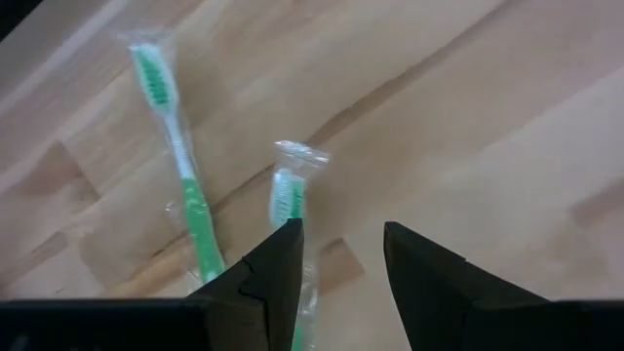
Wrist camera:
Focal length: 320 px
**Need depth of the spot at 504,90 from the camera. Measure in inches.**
5.5

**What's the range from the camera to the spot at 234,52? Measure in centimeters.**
15.3

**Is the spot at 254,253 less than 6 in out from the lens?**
yep

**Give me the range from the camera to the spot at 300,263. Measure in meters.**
0.098

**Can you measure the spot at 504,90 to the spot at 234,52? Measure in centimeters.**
12.6

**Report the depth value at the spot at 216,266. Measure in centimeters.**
17.0

